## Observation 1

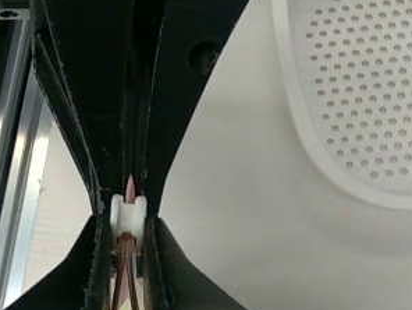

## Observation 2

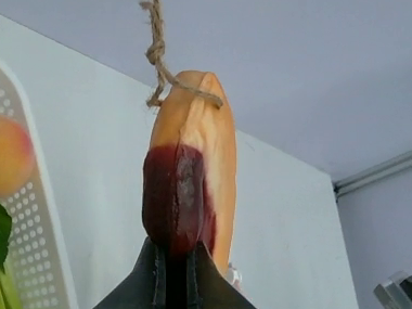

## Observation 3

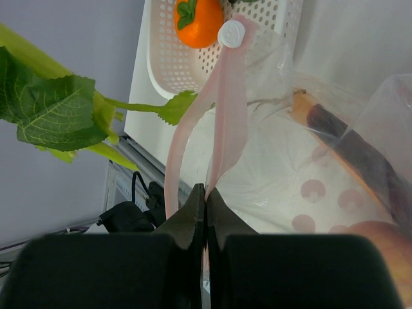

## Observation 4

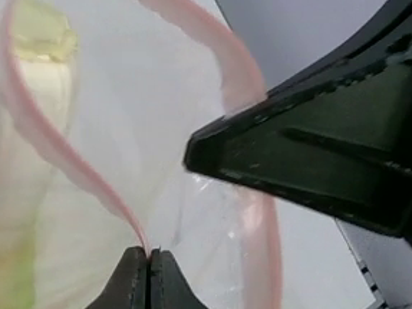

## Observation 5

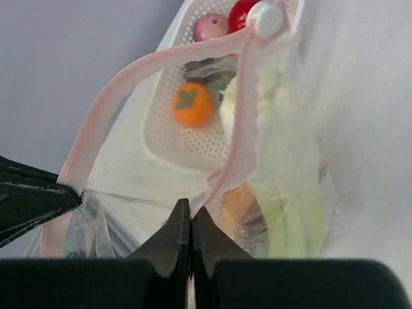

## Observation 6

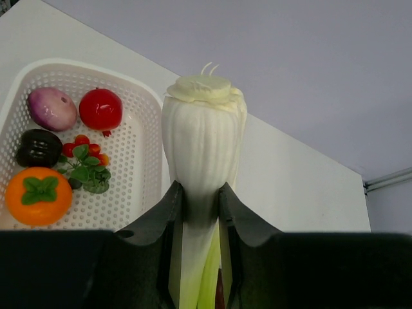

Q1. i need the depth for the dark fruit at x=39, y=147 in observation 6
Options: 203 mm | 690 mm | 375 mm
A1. 375 mm

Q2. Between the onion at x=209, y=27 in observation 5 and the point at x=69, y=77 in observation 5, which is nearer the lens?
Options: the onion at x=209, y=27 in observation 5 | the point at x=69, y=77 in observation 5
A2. the onion at x=209, y=27 in observation 5

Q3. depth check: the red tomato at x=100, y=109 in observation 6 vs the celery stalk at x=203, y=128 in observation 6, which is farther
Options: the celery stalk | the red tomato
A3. the red tomato

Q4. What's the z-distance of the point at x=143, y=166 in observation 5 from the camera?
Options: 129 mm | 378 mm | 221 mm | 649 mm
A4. 649 mm

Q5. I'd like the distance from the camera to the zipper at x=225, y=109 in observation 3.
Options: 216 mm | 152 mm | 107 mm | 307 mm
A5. 152 mm

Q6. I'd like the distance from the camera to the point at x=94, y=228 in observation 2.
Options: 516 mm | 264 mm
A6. 516 mm

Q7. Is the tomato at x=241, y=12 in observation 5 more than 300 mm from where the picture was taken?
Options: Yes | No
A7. Yes

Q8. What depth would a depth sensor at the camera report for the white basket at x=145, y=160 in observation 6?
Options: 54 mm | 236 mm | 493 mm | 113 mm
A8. 493 mm

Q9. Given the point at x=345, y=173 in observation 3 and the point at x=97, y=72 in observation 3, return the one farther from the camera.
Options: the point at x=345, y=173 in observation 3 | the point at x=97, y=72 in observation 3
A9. the point at x=97, y=72 in observation 3

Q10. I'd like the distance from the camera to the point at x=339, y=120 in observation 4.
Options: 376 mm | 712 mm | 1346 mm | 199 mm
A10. 199 mm

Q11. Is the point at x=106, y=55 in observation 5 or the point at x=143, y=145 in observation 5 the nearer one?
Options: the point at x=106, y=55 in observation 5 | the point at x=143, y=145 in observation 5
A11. the point at x=143, y=145 in observation 5

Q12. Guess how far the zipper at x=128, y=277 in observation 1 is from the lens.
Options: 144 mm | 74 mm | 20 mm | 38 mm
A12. 144 mm

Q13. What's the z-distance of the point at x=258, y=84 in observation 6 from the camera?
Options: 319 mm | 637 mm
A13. 637 mm

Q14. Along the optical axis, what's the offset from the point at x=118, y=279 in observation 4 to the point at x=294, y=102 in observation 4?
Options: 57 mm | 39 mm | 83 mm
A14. 83 mm

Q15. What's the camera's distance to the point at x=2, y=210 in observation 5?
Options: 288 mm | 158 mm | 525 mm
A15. 158 mm

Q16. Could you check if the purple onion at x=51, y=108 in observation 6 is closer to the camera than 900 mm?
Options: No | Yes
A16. Yes

